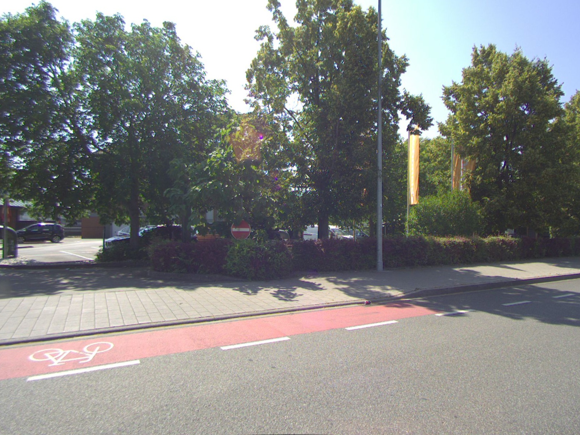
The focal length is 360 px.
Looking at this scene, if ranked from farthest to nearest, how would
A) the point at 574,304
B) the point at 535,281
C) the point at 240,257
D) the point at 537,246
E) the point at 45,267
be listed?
the point at 537,246, the point at 45,267, the point at 535,281, the point at 240,257, the point at 574,304

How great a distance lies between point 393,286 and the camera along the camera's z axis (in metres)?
8.52

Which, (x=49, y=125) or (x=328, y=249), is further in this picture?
(x=49, y=125)

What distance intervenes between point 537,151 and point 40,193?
23.0 meters

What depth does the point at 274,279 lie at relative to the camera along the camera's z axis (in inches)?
370

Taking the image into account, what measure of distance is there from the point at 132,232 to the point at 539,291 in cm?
1567

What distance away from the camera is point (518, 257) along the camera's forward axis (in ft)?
51.2

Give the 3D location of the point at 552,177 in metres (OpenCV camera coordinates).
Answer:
(12.46, -1.82, 16.85)

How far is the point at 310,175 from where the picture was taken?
12.8 metres

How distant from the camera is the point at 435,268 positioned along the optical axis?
37.6 feet

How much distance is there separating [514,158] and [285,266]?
15222 mm

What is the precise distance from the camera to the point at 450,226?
53.2 ft

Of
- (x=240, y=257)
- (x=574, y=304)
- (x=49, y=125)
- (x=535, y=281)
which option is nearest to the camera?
(x=574, y=304)

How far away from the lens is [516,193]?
18.5 m

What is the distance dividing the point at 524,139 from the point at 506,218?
4451 mm

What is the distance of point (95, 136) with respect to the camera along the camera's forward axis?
1647 cm

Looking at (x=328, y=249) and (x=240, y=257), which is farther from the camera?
(x=328, y=249)

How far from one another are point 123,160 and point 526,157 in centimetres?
1903

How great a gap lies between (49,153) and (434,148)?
19.9 meters

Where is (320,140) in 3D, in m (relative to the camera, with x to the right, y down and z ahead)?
(1.02, -2.47, 11.99)

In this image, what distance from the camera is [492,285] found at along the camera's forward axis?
9.59 meters

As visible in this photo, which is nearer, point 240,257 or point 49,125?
point 240,257

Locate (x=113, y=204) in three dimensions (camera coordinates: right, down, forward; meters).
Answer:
(-8.43, -0.60, 17.13)
